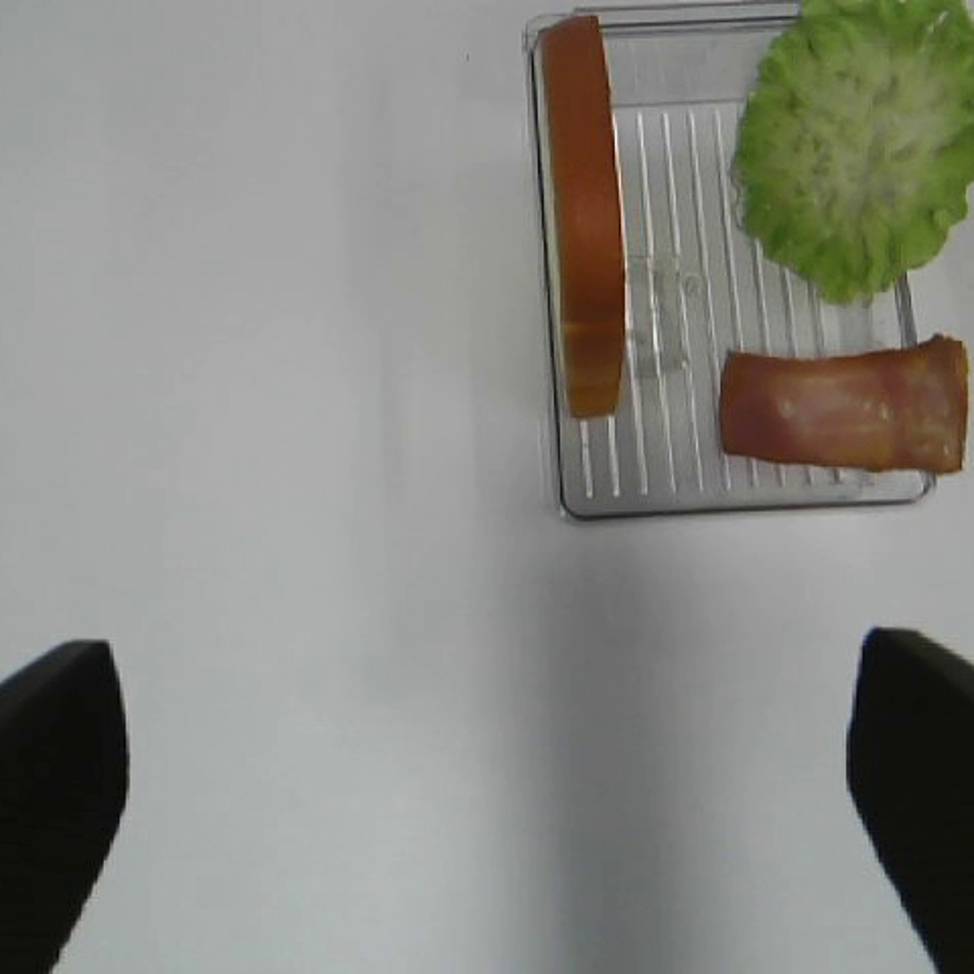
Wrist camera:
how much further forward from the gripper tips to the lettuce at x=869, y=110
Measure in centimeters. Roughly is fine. 29 centimeters
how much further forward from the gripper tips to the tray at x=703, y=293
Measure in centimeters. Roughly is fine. 31 centimeters
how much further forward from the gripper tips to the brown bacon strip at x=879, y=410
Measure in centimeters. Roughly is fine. 25 centimeters
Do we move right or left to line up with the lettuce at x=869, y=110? right
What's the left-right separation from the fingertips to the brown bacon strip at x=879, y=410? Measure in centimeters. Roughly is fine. right: 15 centimeters
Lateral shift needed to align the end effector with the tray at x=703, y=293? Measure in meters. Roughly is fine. right: 0.09 meters
